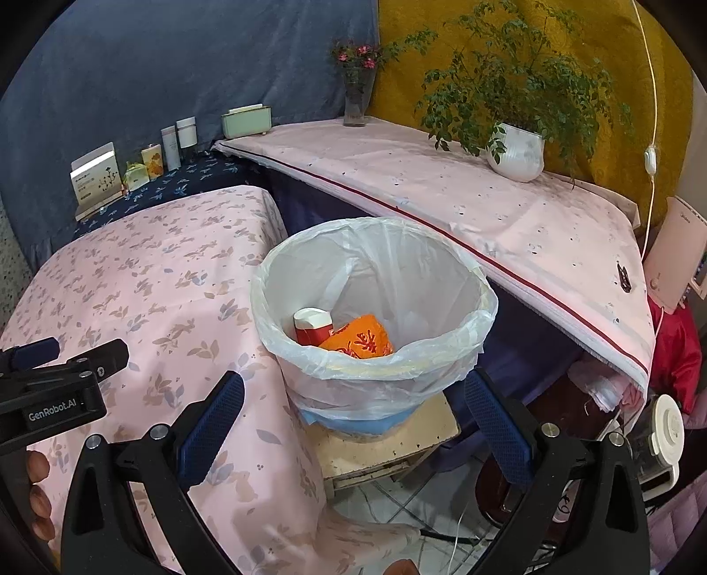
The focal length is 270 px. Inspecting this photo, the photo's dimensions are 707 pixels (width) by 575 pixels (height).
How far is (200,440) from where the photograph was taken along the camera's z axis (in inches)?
2.71

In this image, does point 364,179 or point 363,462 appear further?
point 364,179

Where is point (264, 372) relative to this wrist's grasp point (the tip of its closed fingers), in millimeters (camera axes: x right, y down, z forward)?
(-76, 25, 81)

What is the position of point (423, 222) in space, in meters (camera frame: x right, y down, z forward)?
(0.093, -0.102, 0.355)

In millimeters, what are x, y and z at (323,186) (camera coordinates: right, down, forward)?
(-58, -203, 475)

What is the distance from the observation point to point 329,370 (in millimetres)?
193

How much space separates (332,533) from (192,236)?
44.0 centimetres

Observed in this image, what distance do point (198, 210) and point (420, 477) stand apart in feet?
3.158

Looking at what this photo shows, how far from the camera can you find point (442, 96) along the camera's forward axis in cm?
49.0

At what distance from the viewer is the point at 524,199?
45.0 cm

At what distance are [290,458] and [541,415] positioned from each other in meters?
0.521

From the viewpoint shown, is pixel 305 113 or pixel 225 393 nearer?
pixel 225 393

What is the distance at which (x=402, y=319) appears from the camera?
43.8cm

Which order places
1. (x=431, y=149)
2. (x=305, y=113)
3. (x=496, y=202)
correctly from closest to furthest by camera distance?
(x=496, y=202) → (x=431, y=149) → (x=305, y=113)

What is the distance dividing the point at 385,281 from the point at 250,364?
0.850ft

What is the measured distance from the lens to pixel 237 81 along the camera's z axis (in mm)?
788

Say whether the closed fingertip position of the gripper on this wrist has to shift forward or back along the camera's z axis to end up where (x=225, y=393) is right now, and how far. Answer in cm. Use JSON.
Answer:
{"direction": "back", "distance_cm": 3.8}

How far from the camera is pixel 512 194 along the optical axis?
46.7 cm

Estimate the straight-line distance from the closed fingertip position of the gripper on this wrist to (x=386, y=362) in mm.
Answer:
86

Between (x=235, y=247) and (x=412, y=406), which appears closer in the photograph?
(x=412, y=406)

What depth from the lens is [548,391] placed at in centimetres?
46.2

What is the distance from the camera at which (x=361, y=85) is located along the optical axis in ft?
3.021

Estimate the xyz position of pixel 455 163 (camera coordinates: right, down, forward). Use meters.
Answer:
(0.249, -0.330, 0.589)

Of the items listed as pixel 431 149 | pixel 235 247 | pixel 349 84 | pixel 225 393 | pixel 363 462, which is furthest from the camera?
pixel 349 84

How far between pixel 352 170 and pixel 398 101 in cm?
84.0

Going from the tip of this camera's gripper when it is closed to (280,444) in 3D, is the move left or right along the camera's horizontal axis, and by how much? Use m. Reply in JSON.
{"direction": "left", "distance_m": 0.054}

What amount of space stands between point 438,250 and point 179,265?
35.1cm
